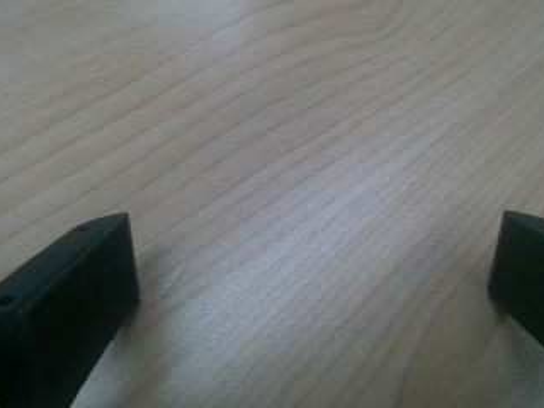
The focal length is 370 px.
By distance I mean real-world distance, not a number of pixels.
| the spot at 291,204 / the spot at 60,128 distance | 7.9cm |
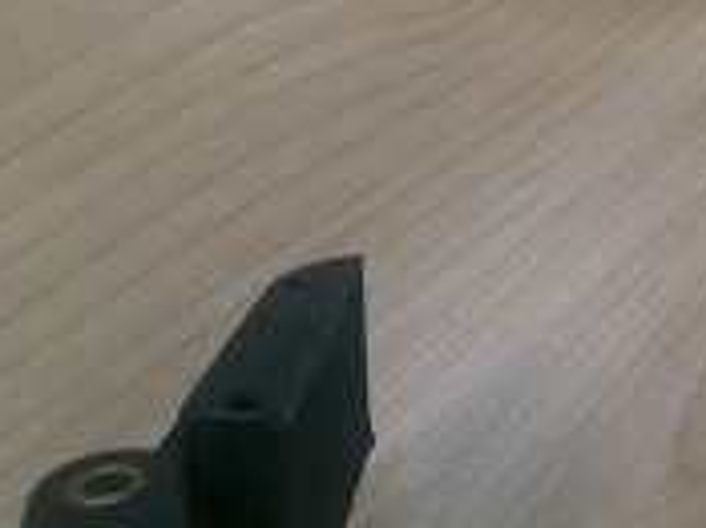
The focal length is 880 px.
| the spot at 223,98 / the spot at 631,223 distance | 7.8cm |
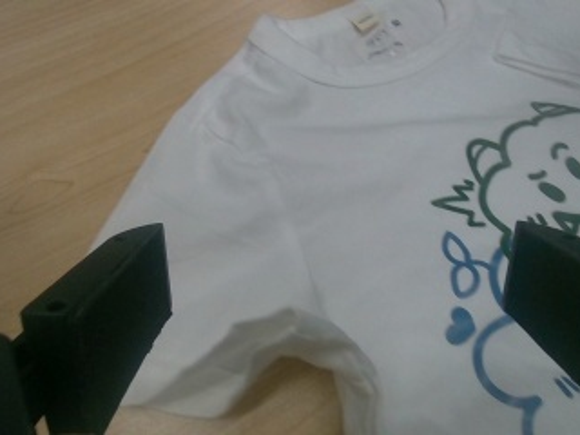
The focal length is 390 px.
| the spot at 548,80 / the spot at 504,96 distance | 3.2cm |
